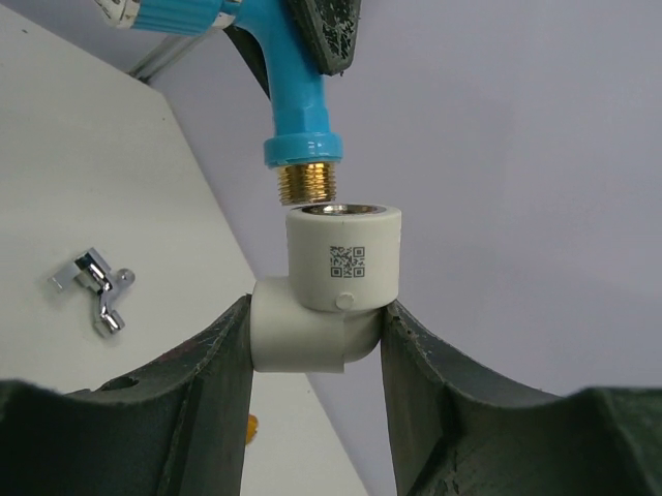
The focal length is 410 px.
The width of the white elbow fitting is 4.6 cm.
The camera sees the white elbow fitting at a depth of 12.6 cm.
